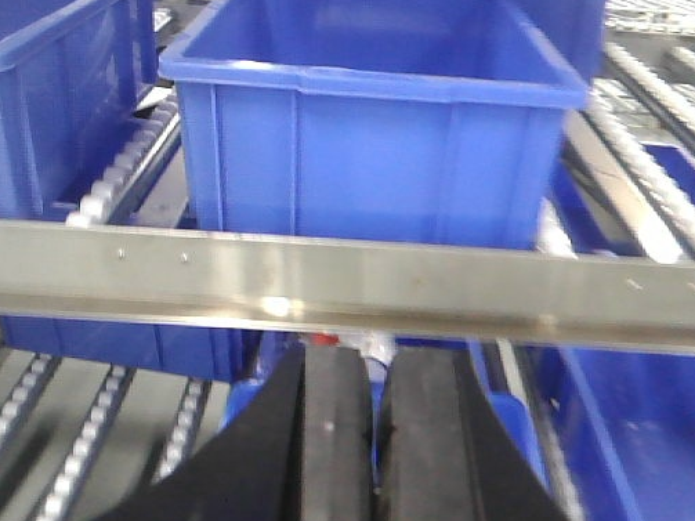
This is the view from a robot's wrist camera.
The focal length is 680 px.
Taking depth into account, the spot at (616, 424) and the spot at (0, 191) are 109 centimeters apart.
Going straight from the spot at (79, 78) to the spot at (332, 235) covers 31 centimeters.
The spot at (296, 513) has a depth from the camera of 8 centimeters.
